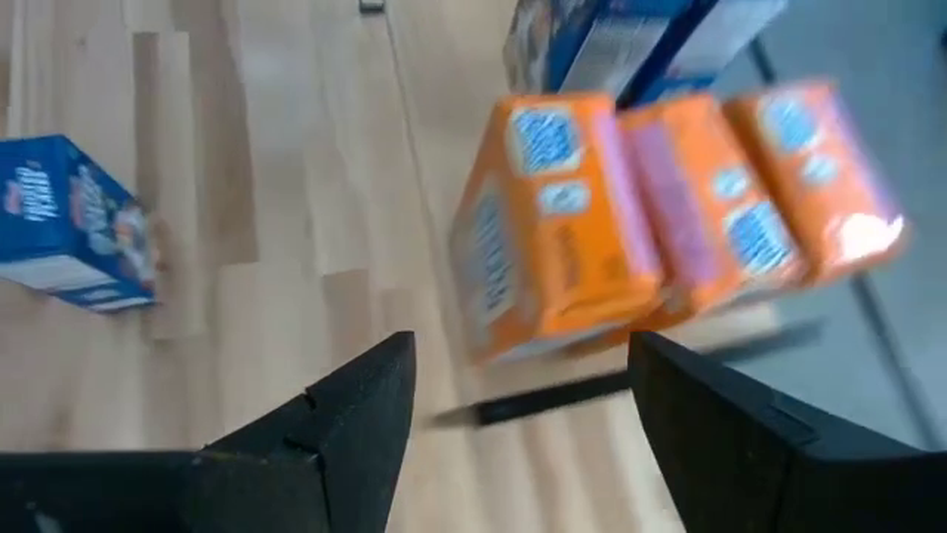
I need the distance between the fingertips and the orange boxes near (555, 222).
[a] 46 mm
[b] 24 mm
a
